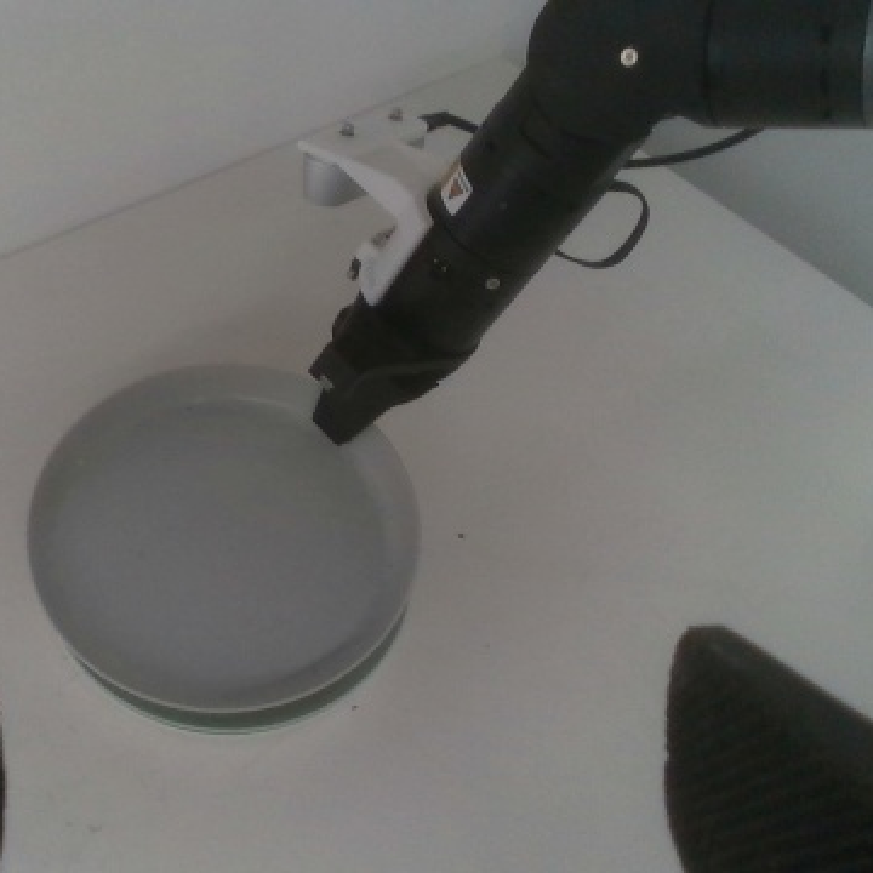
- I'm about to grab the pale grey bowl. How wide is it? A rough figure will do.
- 197 millimeters
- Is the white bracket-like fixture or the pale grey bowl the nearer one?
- The white bracket-like fixture
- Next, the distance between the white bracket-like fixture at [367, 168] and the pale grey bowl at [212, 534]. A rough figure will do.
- 211 millimeters
